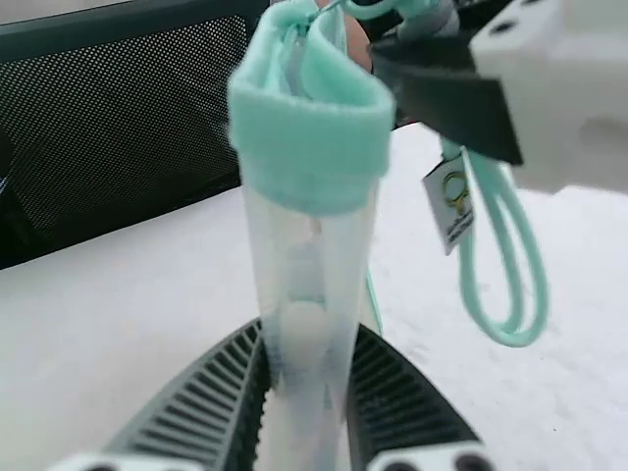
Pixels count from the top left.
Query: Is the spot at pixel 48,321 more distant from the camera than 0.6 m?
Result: no
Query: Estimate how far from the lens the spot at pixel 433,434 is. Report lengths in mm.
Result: approx. 84 mm
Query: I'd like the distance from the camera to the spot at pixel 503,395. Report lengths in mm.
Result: approx. 250 mm
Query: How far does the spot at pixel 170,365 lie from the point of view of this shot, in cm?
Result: approx. 29.4 cm
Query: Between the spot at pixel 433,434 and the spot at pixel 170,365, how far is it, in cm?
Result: approx. 24.6 cm
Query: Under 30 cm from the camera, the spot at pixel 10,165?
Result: no
